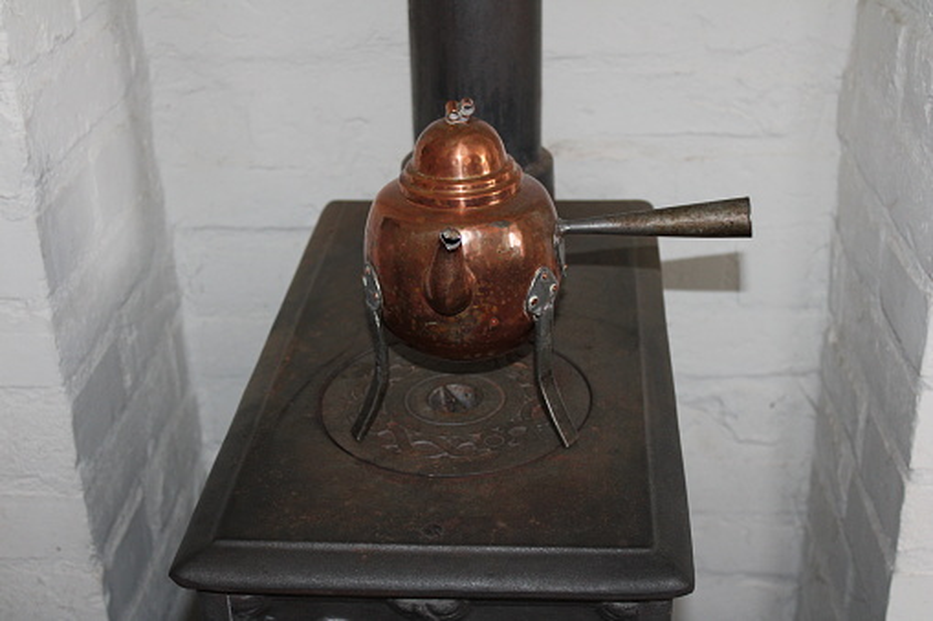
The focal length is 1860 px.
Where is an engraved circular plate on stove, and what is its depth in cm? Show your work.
Location: (451, 414)
Endpoints: (323, 416), (589, 411)
Apparent size = √((589 - 323)² + (416 - 411)²) = 266 px
Physical size ≈ 21.9 cm
Depth = focal length · physical size / apparent size = 1860 · 21.9 / 266 = 153.1 cm
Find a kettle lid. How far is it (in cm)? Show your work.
Location: (461, 163)
Endpoints: (406, 165), (514, 160)
Apparent size = √((514 - 406)² + (165 - 160)²) = 108 px
Physical size ≈ 8.3 cm
Depth = focal length · physical size / apparent size = 1860 · 8.3 / 108 = 142.9 cm
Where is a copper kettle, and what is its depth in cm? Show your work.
Location: (486, 246)
Endpoints: (365, 275), (746, 198)
Apparent size = √((746 - 365)² + (275 - 198)²) = 389 px
Physical size ≈ 29.9 cm
Depth = focal length · physical size / apparent size = 1860 · 29.9 / 389 = 143.0 cm
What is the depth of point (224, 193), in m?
2.002
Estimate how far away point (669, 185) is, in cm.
195.5
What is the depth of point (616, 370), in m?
1.586
